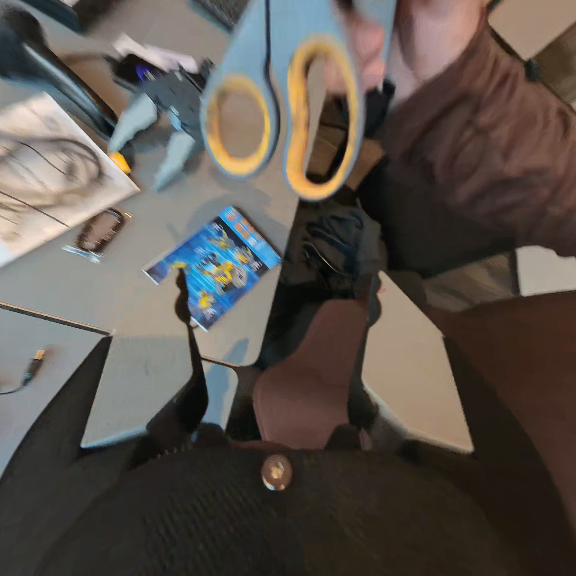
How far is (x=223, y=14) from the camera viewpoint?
54.8cm

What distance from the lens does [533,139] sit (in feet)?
0.683

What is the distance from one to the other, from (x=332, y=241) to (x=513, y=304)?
0.559 metres

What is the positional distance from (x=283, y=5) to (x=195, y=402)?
146 mm

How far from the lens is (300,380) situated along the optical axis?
0.334m

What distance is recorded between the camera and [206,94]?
0.124 meters

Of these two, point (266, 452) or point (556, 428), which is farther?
point (556, 428)

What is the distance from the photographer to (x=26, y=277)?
0.307 metres

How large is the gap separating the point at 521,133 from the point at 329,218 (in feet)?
1.864

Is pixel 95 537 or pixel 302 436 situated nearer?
pixel 95 537

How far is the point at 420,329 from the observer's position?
90mm

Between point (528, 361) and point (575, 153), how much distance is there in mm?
169

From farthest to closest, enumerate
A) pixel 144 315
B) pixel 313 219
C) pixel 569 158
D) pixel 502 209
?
1. pixel 313 219
2. pixel 502 209
3. pixel 569 158
4. pixel 144 315

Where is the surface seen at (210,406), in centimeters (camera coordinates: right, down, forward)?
(-13.1, 20.0, 42.9)

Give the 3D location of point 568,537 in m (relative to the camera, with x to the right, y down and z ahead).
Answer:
(0.049, 0.044, 0.046)

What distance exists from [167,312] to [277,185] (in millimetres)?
476

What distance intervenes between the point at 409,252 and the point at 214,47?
0.721 m

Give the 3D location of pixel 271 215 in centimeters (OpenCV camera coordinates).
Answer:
(-3.2, -13.7, 49.3)

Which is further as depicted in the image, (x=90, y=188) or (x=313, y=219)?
(x=313, y=219)

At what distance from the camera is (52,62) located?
1.098 feet

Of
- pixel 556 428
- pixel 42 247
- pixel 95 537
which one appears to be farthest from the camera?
pixel 42 247

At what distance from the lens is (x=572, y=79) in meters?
4.232

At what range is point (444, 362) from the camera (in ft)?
0.258
